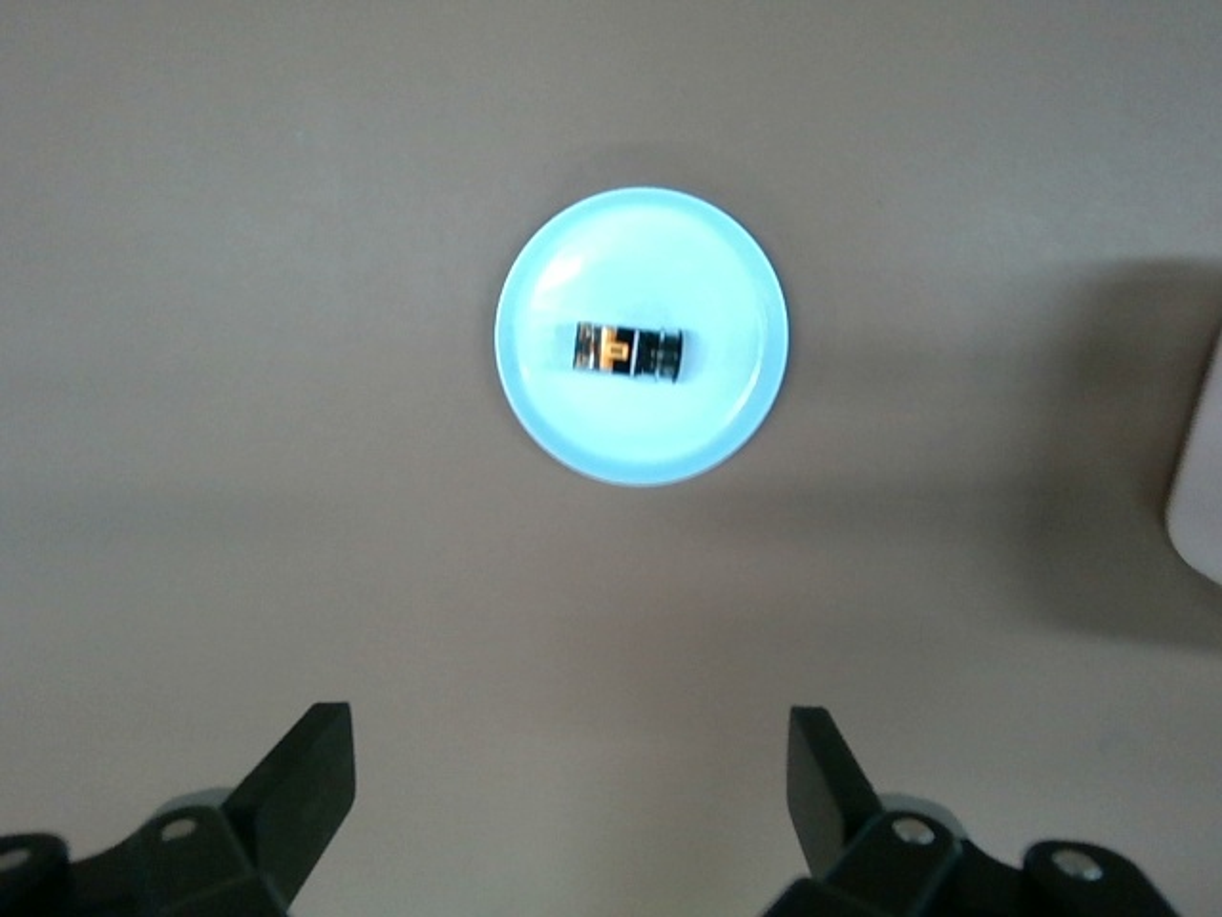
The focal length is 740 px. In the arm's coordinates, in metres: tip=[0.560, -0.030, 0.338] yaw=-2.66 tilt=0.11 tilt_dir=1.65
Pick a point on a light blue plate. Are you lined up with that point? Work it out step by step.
Light blue plate: pixel (652, 258)
Going straight down, the gripper lands at: (622, 467)
Error right in the image ≈ 0.020 m
Error up in the image ≈ 0.134 m
Image right, in the arm's axes = (cos(yaw), sin(yaw)) = (cos(-2.66), sin(-2.66)) = (-0.886, -0.463)
Image up, in the arm's axes = (-sin(yaw), cos(yaw)) = (0.463, -0.886)
Move = error right * image right + error up * image up = 0.020 * (-0.886, -0.463) + 0.134 * (0.463, -0.886) = (0.044, -0.128) m
Target = tip + move = (0.560, -0.030) + (0.044, -0.128) = (0.604, -0.158) m
Length of the move = sqrt(0.044^2 + (-0.128)^2) = 0.135 m
Lined up (within 0.02 m)? 0.135 >= 0.02, so no
